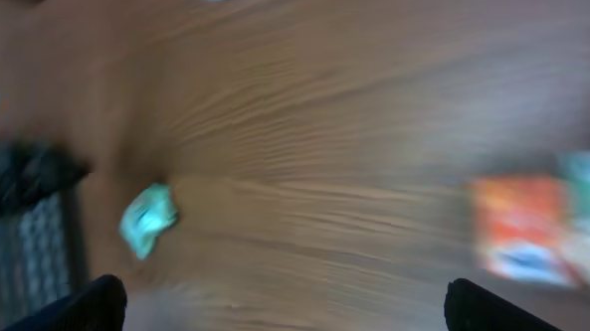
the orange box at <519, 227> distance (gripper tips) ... 22 cm
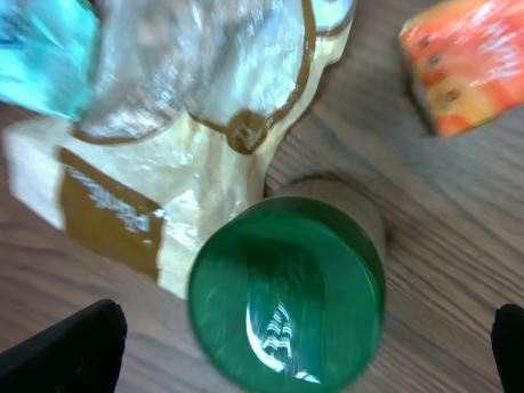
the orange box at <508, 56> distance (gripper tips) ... 13 cm
